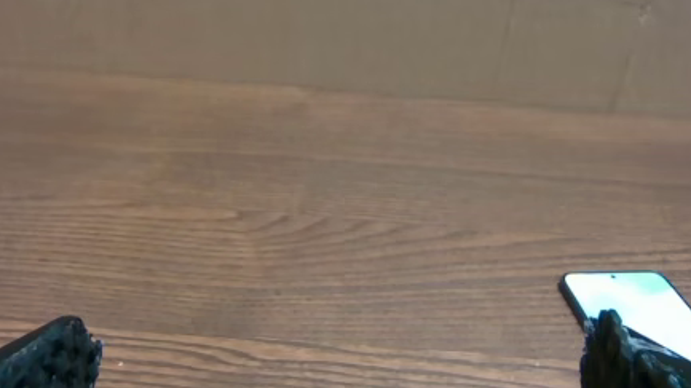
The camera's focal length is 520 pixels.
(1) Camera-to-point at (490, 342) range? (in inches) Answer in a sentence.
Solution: It's roughly 12.4 in from the lens.
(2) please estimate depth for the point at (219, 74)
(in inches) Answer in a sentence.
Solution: The point at (219, 74) sits about 24.3 in away.
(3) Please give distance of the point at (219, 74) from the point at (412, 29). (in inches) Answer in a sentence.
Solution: I get 9.3 in.
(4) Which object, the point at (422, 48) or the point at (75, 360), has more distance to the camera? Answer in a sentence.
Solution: The point at (422, 48) is further away.
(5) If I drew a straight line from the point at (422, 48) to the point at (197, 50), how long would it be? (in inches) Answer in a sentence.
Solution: I'd say 10.4 in.
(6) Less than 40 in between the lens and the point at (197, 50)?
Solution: yes
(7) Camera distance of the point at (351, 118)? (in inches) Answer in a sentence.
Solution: The depth is 21.7 in.
